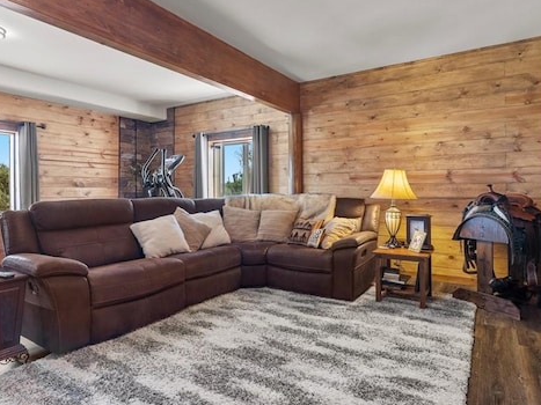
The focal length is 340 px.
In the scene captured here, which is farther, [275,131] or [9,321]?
[275,131]

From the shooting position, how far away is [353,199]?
383cm

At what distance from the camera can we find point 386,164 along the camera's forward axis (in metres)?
4.09

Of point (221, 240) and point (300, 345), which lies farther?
point (221, 240)

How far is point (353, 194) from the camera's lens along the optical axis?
14.3ft

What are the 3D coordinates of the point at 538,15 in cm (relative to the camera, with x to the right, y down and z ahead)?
(234, -163, 282)

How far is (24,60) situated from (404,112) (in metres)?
4.45

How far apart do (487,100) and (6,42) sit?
195 inches

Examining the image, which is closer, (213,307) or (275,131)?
(213,307)

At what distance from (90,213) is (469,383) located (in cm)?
296

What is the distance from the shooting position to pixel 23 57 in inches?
157

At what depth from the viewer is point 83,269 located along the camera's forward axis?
2305 mm

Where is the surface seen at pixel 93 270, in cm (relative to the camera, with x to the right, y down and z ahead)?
(-126, 48, 253)

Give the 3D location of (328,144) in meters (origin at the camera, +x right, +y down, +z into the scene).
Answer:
(0.79, -0.79, 4.56)

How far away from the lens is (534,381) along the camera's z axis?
1.76 meters

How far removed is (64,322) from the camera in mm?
2173

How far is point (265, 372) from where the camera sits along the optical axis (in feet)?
6.30

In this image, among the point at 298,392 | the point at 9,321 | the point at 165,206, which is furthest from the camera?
the point at 165,206

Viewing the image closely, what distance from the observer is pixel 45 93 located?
4690 mm

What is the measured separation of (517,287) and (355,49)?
9.17 feet

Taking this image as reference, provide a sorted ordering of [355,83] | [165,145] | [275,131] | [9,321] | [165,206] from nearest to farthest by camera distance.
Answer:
1. [9,321]
2. [165,206]
3. [355,83]
4. [275,131]
5. [165,145]

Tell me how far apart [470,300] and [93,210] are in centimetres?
336

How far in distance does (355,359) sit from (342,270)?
109 cm
